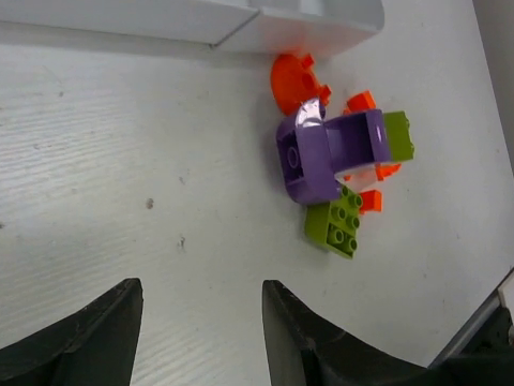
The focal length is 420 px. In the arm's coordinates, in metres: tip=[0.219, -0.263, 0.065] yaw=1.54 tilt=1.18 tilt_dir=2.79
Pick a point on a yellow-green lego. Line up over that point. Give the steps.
Yellow-green lego: pixel (332, 223)
Spot straight below the gripper: (130, 297)
Offset right in the picture ≈ 0.134 m
Offset up in the picture ≈ 0.051 m
Picture right, in the arm's axes = (cos(yaw), sin(yaw)) = (cos(1.54), sin(1.54)) = (0.031, 1.000)
Picture up, in the arm's axes = (-sin(yaw), cos(yaw)) = (-1.000, 0.031)
Move = offset right · picture right + offset up · picture up = 0.134 · (0.031, 1.000) + 0.051 · (-1.000, 0.031) = (-0.047, 0.136) m
New position = tip + move = (0.219, -0.263) + (-0.047, 0.136) = (0.172, -0.127) m
Distance to move = √((-0.047)² + 0.136²) = 0.144 m
Lined up before the move (within 0.02 m)? 0.144 ≥ 0.02, so no
